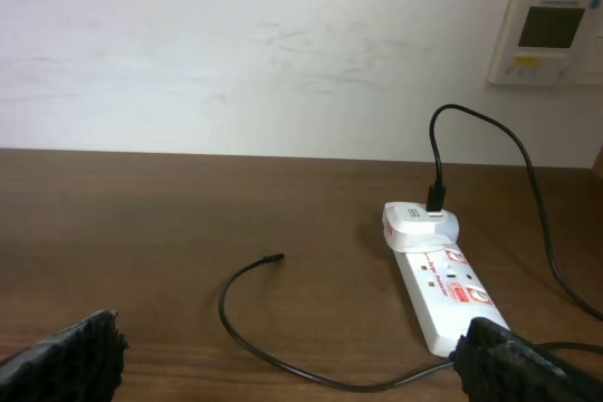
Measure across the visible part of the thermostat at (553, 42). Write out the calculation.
Physical span: about 13.8 cm
Edge pixels: (497, 42), (590, 42)
Apparent span = 590 - 497 = 93 px
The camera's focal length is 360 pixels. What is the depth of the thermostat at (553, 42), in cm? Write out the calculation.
Depth = focal length * physical span / apparent span = 360 * 13.8 / 93 = 53.4 cm
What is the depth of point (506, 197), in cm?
53.5
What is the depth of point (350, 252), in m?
0.403
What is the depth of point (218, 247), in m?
0.401
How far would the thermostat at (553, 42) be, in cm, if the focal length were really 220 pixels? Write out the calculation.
Depth = focal length * physical span / apparent span = 220 * 13.8 / 93 = 32.6 cm
